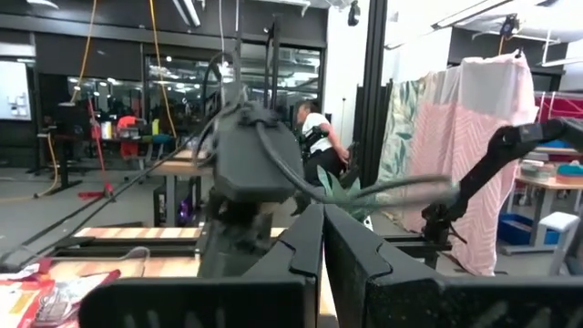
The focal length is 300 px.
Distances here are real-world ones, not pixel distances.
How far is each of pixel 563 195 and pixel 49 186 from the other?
6.460 meters

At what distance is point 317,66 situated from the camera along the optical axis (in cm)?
515.1

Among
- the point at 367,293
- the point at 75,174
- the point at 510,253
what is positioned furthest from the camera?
the point at 75,174

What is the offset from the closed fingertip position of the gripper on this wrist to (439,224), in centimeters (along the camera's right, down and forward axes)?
(41.4, 15.0, 75.0)

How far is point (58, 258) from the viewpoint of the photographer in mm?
643

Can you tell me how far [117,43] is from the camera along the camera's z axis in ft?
14.095

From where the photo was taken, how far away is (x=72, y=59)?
4.185 m

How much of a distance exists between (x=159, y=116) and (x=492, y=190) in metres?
4.370

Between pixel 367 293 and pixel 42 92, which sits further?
pixel 42 92

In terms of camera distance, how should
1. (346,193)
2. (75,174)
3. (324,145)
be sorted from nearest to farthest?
(346,193)
(324,145)
(75,174)

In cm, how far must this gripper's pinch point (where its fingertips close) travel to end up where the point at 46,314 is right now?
45.3

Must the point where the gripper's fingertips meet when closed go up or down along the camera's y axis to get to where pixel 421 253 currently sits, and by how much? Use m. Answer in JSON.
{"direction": "down", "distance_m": 0.235}

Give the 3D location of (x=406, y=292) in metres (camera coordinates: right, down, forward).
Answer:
(0.017, 0.019, 0.045)

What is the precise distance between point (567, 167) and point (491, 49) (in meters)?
2.893

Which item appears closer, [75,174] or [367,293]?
[367,293]

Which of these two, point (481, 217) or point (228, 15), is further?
point (228, 15)

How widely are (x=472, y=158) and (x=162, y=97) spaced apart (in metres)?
4.196

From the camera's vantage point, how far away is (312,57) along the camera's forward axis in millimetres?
5123

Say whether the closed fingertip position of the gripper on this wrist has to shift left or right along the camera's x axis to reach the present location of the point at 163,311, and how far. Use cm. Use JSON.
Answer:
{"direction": "left", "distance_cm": 2.6}

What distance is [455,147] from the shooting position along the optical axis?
2.868 meters

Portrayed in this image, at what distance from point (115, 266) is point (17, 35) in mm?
5289

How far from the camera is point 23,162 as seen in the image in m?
4.487

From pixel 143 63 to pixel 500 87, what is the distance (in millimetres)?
4515

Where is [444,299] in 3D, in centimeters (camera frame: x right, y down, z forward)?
(1.8, 1.6, 3.5)

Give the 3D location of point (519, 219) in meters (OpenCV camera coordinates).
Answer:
(2.844, 0.658, 3.688)

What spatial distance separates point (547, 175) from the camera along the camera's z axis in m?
3.081

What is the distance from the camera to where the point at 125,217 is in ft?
10.340
